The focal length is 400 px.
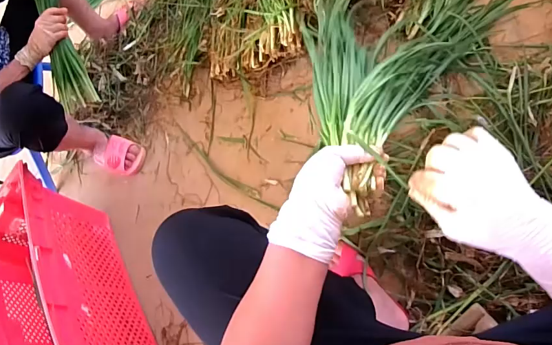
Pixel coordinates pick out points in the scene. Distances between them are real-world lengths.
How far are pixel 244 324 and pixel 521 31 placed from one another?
2.521 ft

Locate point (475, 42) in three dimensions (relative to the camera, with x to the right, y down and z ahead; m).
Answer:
(0.398, -0.266, 0.703)

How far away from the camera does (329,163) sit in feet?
1.331

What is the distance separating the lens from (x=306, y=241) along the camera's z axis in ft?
1.241

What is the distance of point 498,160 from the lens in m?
0.290

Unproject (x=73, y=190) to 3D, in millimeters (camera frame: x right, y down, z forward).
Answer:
(-670, 73, 1178)

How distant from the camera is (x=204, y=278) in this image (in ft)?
1.560

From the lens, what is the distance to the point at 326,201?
15.25 inches

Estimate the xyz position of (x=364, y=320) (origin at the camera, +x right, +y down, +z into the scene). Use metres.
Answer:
(0.122, 0.225, 0.560)

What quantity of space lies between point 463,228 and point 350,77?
0.946 ft

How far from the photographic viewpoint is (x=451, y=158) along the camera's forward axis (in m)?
0.295

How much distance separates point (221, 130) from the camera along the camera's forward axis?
95.7 cm

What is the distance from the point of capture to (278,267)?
14.69 inches

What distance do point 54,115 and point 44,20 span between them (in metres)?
0.234

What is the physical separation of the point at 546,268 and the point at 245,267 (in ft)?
1.114

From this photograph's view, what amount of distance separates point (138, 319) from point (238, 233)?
1.877 ft

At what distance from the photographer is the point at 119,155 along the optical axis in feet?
3.464
